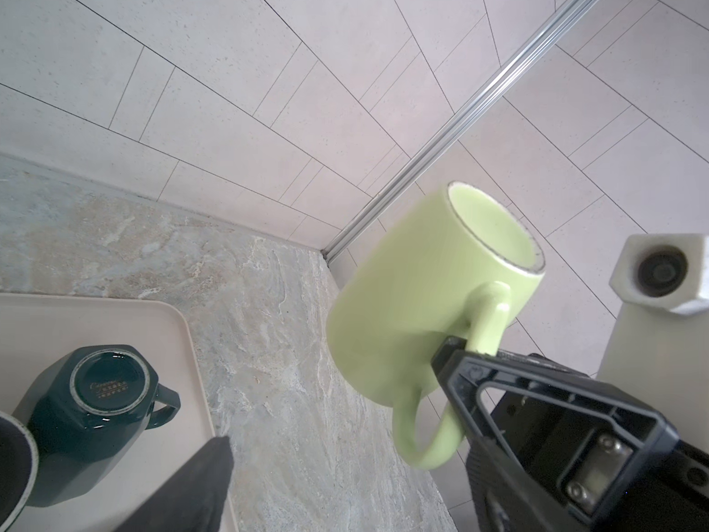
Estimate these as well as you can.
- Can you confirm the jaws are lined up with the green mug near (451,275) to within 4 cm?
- no
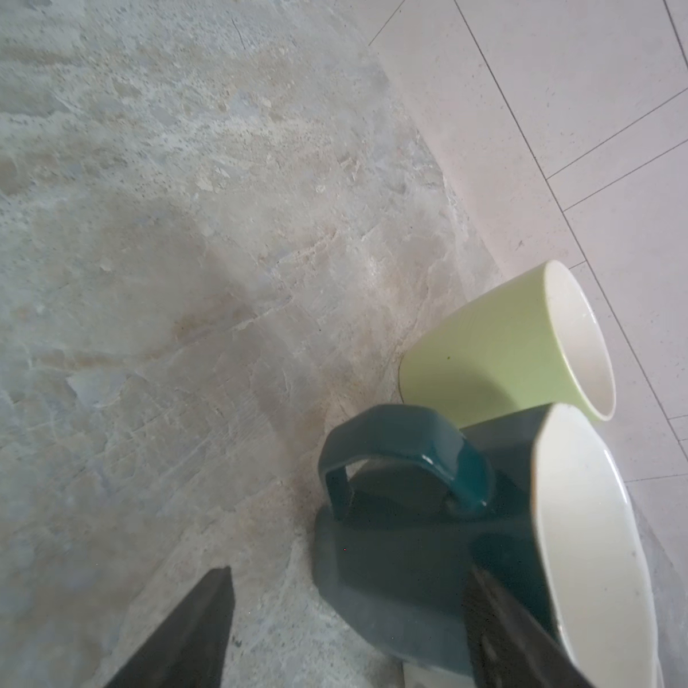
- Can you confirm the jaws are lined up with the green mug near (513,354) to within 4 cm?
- no
